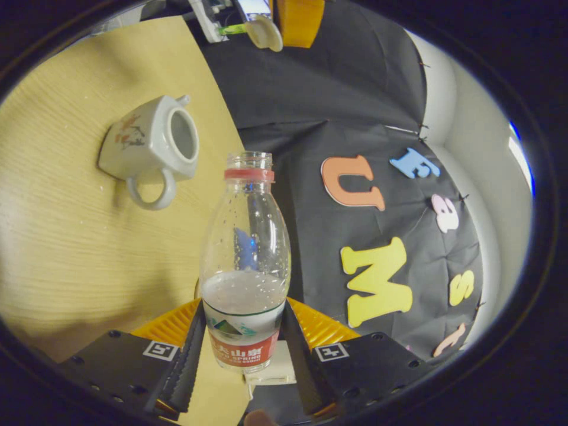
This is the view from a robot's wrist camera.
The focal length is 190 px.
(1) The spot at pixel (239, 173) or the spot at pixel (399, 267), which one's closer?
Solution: spot at pixel (239, 173)
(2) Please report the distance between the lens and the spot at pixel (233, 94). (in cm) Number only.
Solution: 78.1
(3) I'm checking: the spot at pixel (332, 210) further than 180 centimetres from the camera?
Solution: No
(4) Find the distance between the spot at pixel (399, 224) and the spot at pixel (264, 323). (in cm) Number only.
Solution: 85.7
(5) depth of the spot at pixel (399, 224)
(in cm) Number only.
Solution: 76.1
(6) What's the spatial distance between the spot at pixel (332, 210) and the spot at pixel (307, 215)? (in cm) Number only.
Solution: 11.1
